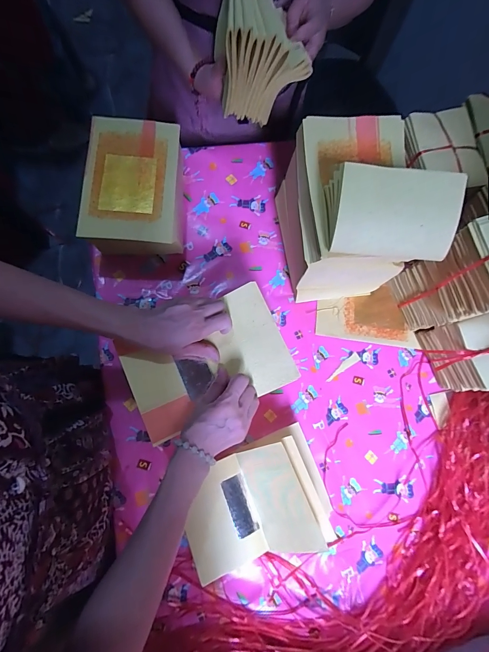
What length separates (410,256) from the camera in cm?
44.6

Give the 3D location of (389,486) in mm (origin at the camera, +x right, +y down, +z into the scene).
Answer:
(270, 298, 592)

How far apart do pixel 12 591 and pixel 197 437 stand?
209 millimetres

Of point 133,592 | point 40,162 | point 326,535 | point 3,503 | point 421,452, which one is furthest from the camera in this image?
point 40,162

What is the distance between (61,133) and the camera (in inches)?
54.23

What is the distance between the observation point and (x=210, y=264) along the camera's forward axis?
0.644 metres

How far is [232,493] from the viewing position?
521mm

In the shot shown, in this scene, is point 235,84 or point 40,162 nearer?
point 235,84

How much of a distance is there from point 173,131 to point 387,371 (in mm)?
604

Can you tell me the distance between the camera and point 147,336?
1.360 feet

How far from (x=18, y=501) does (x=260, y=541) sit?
0.384 metres

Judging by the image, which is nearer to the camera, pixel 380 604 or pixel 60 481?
pixel 60 481

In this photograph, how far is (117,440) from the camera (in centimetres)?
56.2

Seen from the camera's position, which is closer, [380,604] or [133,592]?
[133,592]

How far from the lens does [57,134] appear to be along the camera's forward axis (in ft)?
4.536

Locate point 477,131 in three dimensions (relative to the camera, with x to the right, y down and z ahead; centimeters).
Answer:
(43.6, -36.4, 59.4)

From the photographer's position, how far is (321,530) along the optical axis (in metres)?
0.453

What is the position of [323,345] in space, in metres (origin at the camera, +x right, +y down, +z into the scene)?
(0.156, 0.039, 0.633)

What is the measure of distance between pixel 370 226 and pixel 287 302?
0.250 m

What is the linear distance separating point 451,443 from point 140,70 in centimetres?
183.2

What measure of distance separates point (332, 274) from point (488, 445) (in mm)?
441

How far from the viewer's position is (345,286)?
0.605 metres

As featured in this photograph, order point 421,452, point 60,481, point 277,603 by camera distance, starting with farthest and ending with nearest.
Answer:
point 421,452 > point 277,603 > point 60,481
